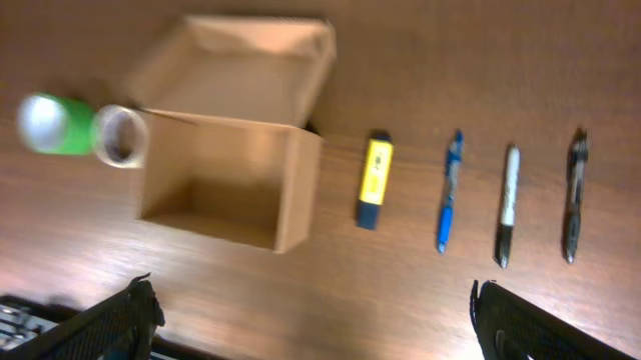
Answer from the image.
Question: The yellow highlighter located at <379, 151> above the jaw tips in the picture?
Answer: Yes.

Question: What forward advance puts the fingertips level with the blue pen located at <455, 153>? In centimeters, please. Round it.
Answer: Still 29 cm.

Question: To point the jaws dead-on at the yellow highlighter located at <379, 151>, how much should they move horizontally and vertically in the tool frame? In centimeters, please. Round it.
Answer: You'd move 7 cm right and 6 cm down.

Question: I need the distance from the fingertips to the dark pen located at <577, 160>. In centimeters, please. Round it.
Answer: 38 cm, roughly.

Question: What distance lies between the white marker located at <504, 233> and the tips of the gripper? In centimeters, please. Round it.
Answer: 35 cm, roughly.

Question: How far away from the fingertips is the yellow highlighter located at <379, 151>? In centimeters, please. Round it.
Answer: About 32 cm.

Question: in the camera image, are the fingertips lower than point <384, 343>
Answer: No.

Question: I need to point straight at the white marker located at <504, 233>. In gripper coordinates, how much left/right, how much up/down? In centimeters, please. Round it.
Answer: Move the gripper 21 cm right and 14 cm down.

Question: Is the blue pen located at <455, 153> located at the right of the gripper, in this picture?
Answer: Yes

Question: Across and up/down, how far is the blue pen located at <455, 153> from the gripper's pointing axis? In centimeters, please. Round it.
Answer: To line the gripper up with the blue pen located at <455, 153> in its own frame, it should move 16 cm right and 6 cm down.

